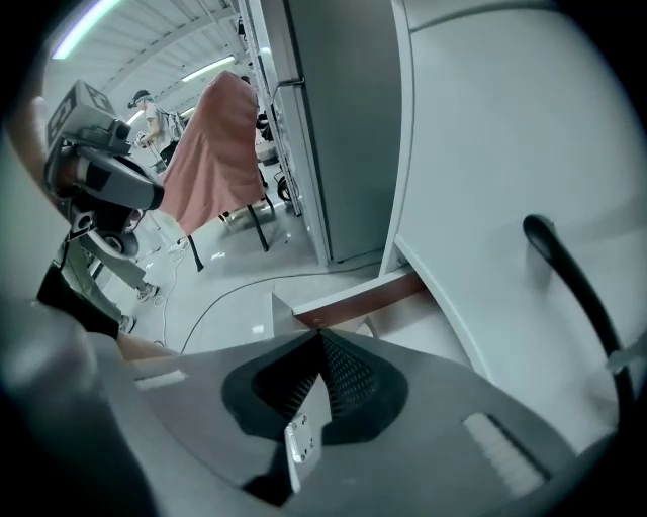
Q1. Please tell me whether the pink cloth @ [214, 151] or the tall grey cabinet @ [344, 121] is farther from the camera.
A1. The pink cloth

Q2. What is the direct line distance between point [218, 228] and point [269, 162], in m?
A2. Approx. 2.317 m

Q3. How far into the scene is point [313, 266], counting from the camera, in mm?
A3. Approx. 774 mm

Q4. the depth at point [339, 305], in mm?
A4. Approx. 201 mm

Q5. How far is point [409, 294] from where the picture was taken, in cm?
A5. Approx. 24.3 cm

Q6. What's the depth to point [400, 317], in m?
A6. Approx. 0.238 m

